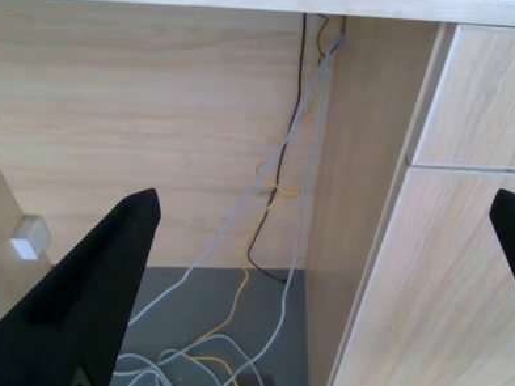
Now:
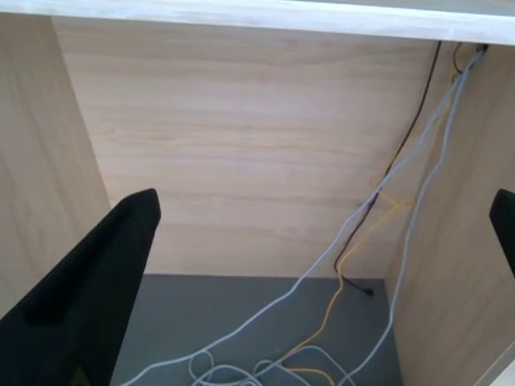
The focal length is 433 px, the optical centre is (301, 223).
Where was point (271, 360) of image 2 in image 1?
[177, 349]
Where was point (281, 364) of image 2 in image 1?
[186, 353]
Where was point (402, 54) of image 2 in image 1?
[269, 38]
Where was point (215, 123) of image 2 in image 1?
[99, 110]
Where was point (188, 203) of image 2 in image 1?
[90, 191]
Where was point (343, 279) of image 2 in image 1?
[256, 269]
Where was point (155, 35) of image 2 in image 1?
[18, 21]
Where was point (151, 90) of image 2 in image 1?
[28, 77]
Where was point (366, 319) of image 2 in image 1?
[279, 310]
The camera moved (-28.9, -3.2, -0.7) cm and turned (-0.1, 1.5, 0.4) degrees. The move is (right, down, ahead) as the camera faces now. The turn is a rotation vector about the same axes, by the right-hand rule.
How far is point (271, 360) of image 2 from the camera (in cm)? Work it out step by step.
In image 1: (177, 349)
Lens distortion: small
With the camera's turn undone = (177, 349) rotated by (0.1, -1.5, -0.4) degrees = (166, 350)
Shift in x = 166 - 271 = -105 px
Pixels from centre = 166 - 301 = -135 px
Depth = (focal length * move right - pixels from centre * move ahead) / shift = (433 * (-28.9) - (-135) * (-0.7)) / (-105) = (-12513.7 - 94.5) / (-105) = -12608.2 / (-105) = 120.1 cm
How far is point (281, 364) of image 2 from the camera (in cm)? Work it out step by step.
In image 1: (186, 353)
Lens distortion: small
With the camera's turn undone = (186, 353) rotated by (0.1, -1.5, -0.4) degrees = (175, 354)
Shift in x = 175 - 281 = -106 px
Pixels from centre = 175 - 301 = -126 px
Depth = (focal length * move right - pixels from centre * move ahead) / shift = (433 * (-28.9) - (-126) * (-0.7)) / (-106) = (-12513.7 - 88.2) / (-106) = -12601.9 / (-106) = 118.9 cm
